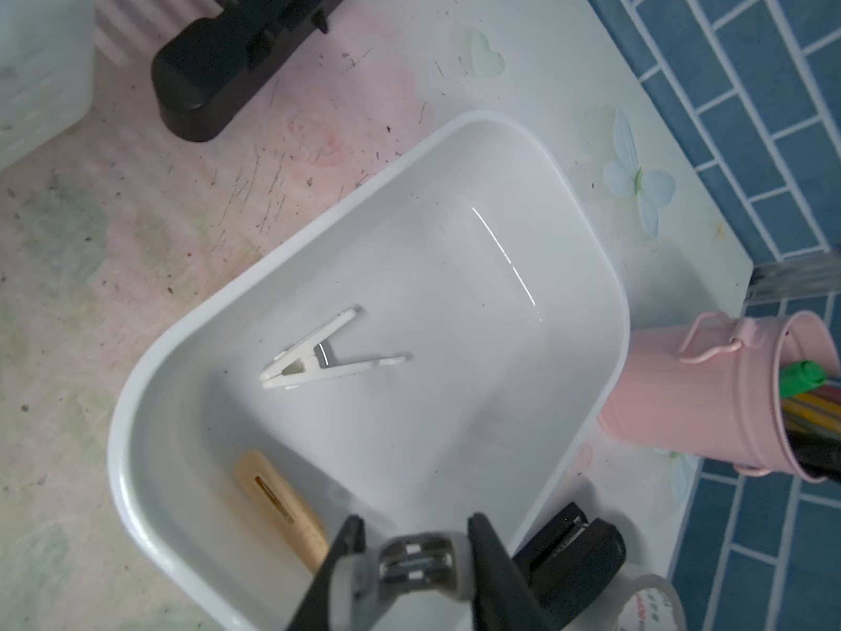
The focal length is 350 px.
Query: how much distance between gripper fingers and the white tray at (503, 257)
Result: The gap from the gripper tips to the white tray at (503, 257) is around 19 centimeters.
